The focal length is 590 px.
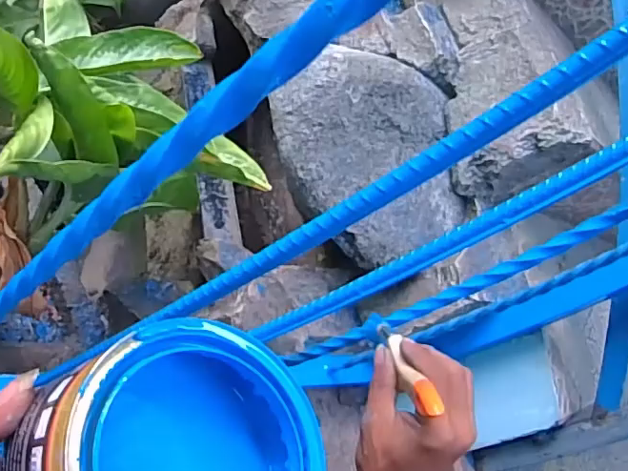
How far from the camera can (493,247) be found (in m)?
0.722

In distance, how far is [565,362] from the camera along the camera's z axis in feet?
2.404

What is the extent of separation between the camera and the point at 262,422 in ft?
0.842

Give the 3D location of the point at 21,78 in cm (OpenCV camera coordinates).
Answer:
(-20.2, -11.0, 36.2)

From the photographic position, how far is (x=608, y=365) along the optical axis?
659 millimetres

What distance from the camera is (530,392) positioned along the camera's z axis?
0.698 meters

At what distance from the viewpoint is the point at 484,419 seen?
732 mm

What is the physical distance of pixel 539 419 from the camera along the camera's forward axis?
0.690m

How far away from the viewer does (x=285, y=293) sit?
2.329ft

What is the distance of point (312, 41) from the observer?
137 millimetres
